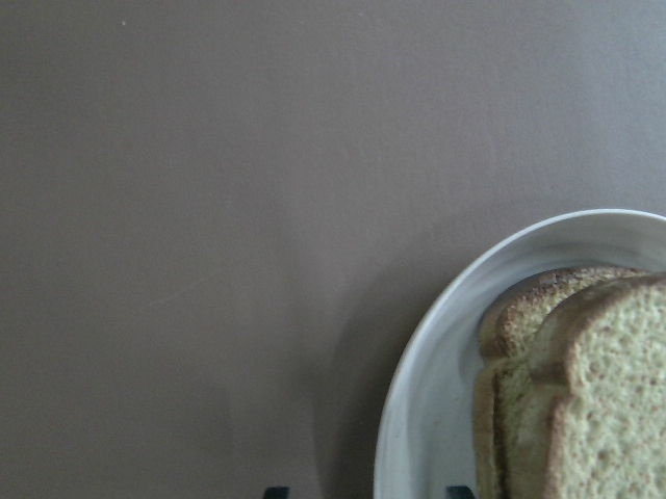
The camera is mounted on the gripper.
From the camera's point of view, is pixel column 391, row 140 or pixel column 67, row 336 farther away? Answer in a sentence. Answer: When pixel column 67, row 336 and pixel column 391, row 140 are compared by camera distance, the farther is pixel column 391, row 140.
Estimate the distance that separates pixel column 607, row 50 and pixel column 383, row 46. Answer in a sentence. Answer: The estimated distance from pixel column 383, row 46 to pixel column 607, row 50 is 0.112 metres.
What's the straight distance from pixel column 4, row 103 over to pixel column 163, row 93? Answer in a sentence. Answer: Measured in 3D, the distance from pixel column 4, row 103 to pixel column 163, row 93 is 0.054 metres.
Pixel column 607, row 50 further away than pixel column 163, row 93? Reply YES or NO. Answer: YES
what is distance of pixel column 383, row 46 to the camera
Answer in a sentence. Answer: The estimated depth of pixel column 383, row 46 from the camera is 0.202 metres.
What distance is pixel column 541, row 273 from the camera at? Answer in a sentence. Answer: Pixel column 541, row 273 appears at a camera distance of 0.194 metres.
